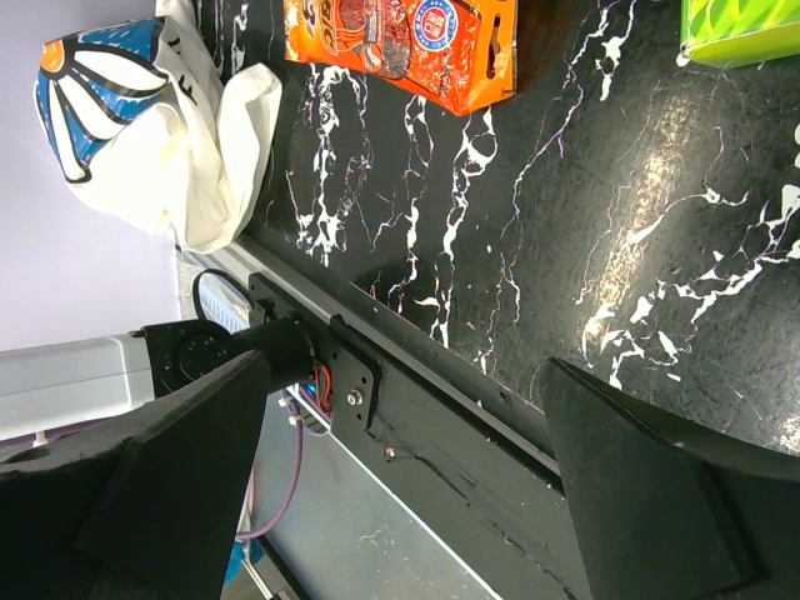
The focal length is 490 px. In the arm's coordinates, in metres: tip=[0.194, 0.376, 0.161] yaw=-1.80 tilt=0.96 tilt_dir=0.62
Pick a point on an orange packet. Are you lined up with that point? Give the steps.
Orange packet: pixel (445, 50)
Where the gripper would land if it went straight down: (615, 283)
Gap right in the image ≈ -0.088 m
Gap up in the image ≈ 0.114 m
Image right, in the arm's axes = (cos(yaw), sin(yaw)) = (cos(-1.80), sin(-1.80)) = (-0.227, -0.974)
Image up, in the arm's axes = (-sin(yaw), cos(yaw)) = (0.974, -0.227)
Move = gap right * image right + gap up * image up = -0.088 * (-0.227, -0.974) + 0.114 * (0.974, -0.227) = (0.131, 0.060) m
Target = tip + move = (0.194, 0.376) + (0.131, 0.060) = (0.325, 0.436) m
Distance to move = sqrt(0.131^2 + 0.060^2) = 0.144 m
Lined up (within 0.02 m)? 0.144 >= 0.02, so no
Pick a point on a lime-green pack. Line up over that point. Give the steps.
Lime-green pack: pixel (726, 34)
Where the gripper would land if it went straight down: (615, 283)
Gap right in the image ≈ 0.049 m
Gap up in the image ≈ 0.097 m
Image right, in the arm's axes = (cos(yaw), sin(yaw)) = (cos(-1.80), sin(-1.80)) = (-0.227, -0.974)
Image up, in the arm's axes = (-sin(yaw), cos(yaw)) = (0.974, -0.227)
Move = gap right * image right + gap up * image up = 0.049 * (-0.227, -0.974) + 0.097 * (0.974, -0.227) = (0.083, -0.070) m
Target = tip + move = (0.194, 0.376) + (0.083, -0.070) = (0.277, 0.306) m
Distance to move = sqrt(0.083^2 + (-0.070)^2) = 0.109 m
Already lined up (within 0.02 m)? 0.109 >= 0.02, so no
